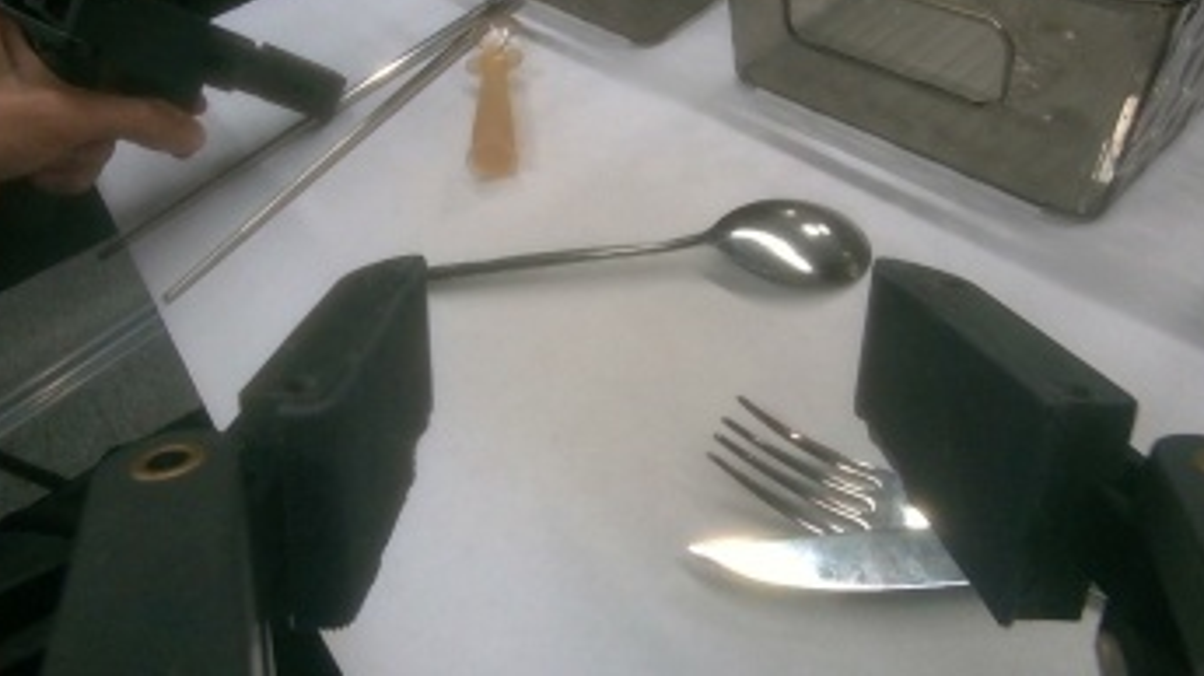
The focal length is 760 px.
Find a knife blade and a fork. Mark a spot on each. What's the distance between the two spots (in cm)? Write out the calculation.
Knife blade: pixel (873, 562), depth: about 17.8 cm
Fork: pixel (831, 492), depth: about 19.6 cm
Offset in the image plane: about 1.2 cm
Depth offset = 19.6 - 17.8 = 1.8 cm
Total distance = sqrt(offset in the image plane^2 + depth offset^2) = sqrt(1.2^2 + 1.8^2) = 2.2 cm
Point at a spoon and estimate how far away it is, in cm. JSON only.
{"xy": [785, 239], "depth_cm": 25.3}
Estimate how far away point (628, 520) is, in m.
0.203
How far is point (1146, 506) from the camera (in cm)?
6.2
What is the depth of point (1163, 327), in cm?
20.9
